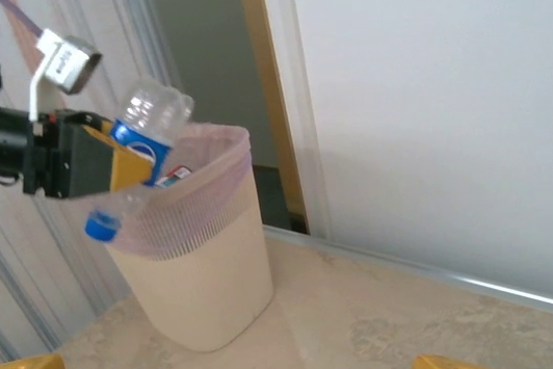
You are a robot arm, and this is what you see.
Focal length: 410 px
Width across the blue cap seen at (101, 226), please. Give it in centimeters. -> 3.3cm
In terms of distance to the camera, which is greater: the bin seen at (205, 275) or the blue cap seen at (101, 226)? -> the bin
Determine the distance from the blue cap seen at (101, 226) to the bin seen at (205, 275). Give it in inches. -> 8.0in
